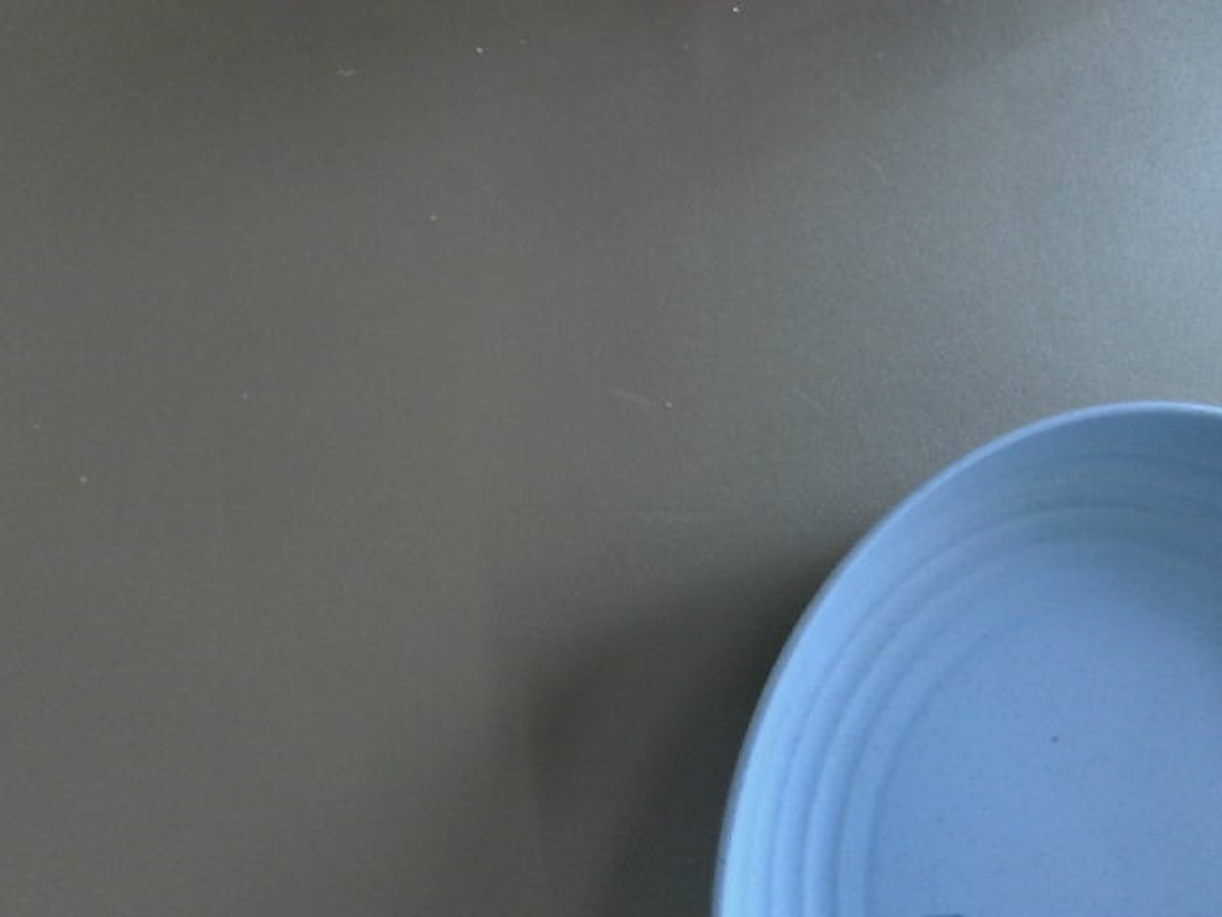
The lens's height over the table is 19.8 centimetres.
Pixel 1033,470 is 2.3 centimetres above the table.
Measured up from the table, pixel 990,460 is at 2.9 centimetres.
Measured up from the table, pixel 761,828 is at 2.4 centimetres.
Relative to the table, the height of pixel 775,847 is 2.1 centimetres.
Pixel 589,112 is 0.0 centimetres above the table.
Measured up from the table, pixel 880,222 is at 0.0 centimetres.
